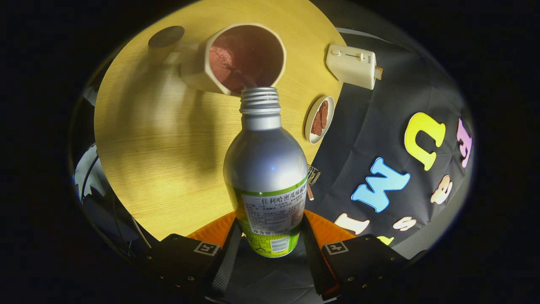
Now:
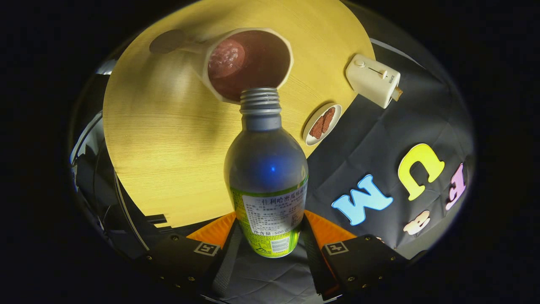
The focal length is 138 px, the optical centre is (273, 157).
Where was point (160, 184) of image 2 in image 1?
[176, 212]
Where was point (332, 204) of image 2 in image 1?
[351, 197]
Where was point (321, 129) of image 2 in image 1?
[320, 125]
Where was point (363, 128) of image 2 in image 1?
[358, 115]
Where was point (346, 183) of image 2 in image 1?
[359, 172]
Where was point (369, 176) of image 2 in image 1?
[380, 159]
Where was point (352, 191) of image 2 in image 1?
[368, 179]
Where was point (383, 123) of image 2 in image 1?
[375, 105]
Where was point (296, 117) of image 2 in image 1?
[294, 117]
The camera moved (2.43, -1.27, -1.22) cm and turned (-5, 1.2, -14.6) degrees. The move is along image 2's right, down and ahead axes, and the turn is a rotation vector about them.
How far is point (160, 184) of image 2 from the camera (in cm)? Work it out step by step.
In image 1: (176, 212)
Lens distortion: too large to triangulate
Depth ≈ 24.1 cm
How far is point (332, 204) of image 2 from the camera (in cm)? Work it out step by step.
In image 1: (351, 197)
Lens distortion: too large to triangulate
Depth ≈ 78.2 cm
